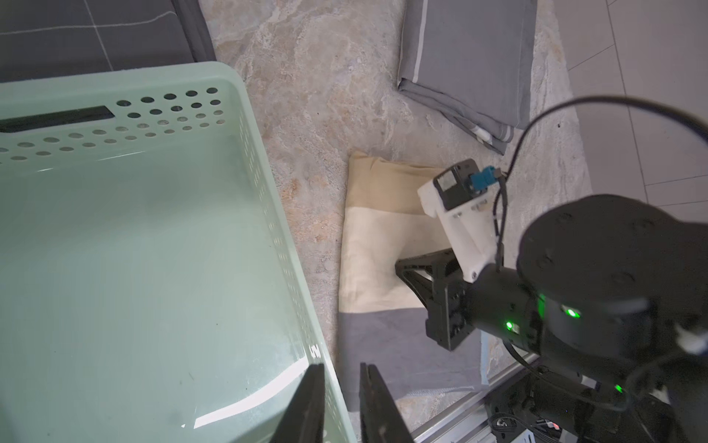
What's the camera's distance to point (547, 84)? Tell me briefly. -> From the viewpoint of this photo, point (547, 84) is 433mm away.
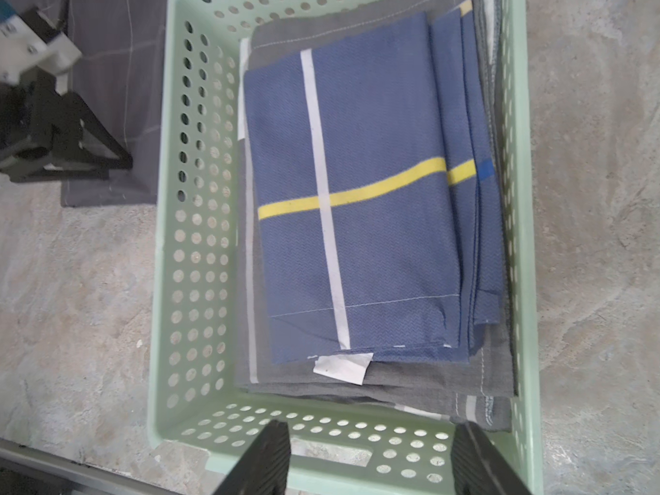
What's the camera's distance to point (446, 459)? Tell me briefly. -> From the viewpoint of this photo, point (446, 459) is 186mm away.
